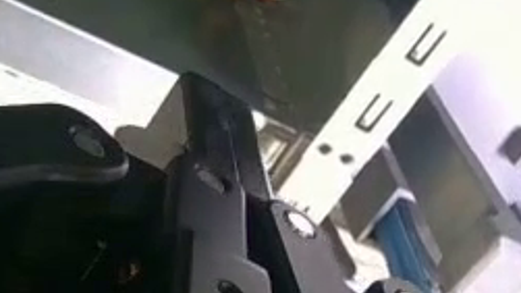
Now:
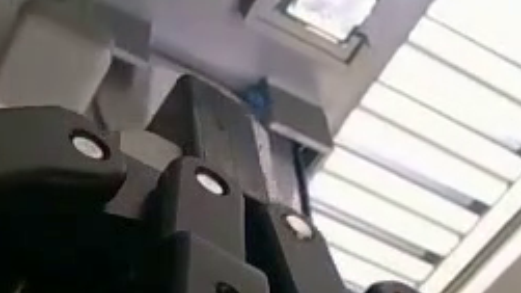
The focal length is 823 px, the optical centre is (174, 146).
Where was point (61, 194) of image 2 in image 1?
on the gripper
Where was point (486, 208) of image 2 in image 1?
out of view
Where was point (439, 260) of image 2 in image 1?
out of view
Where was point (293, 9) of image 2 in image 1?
out of view
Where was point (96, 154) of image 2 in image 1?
on the gripper
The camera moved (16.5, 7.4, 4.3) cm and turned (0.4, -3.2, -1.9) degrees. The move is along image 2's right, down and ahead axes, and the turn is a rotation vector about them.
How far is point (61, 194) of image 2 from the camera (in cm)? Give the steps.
Match in image 1: it moves with the camera, so can't triangulate
Depth by eye ≈ 10.2 cm
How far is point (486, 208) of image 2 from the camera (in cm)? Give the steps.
Match in image 1: out of view, so can't triangulate
Depth by eye ≈ 43.8 cm
